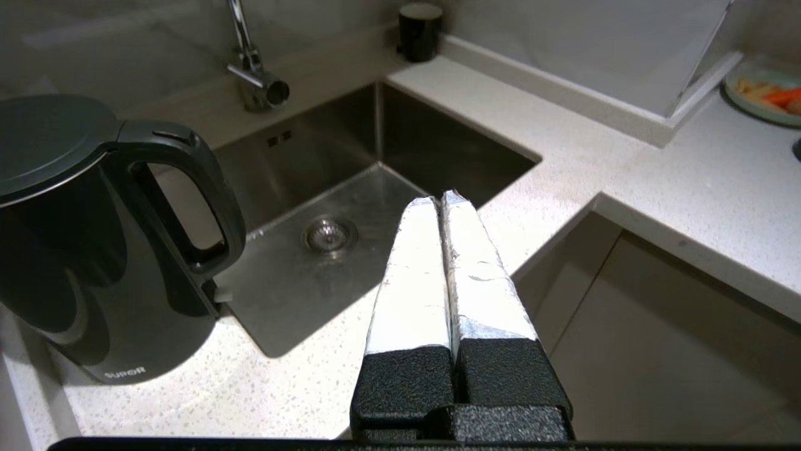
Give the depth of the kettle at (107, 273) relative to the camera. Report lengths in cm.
29.9 centimetres
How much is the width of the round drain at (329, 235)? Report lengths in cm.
10.3 centimetres
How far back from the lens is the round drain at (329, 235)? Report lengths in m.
0.794 metres
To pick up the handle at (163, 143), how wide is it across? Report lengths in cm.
6.9 centimetres
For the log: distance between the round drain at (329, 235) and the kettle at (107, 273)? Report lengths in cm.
50.2 centimetres
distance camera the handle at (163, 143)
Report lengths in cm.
27.4 centimetres
